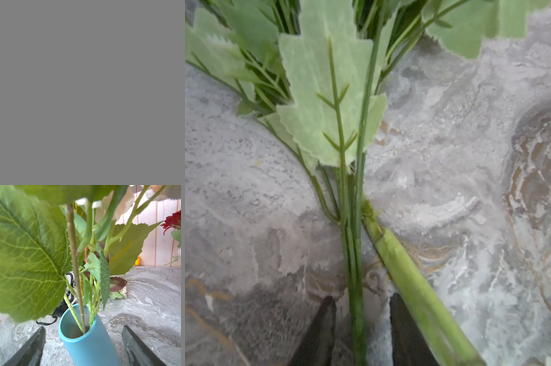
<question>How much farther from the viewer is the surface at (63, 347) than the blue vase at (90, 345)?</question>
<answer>209 mm</answer>
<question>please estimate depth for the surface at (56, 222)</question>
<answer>60 mm</answer>
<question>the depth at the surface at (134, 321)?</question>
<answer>362 mm</answer>
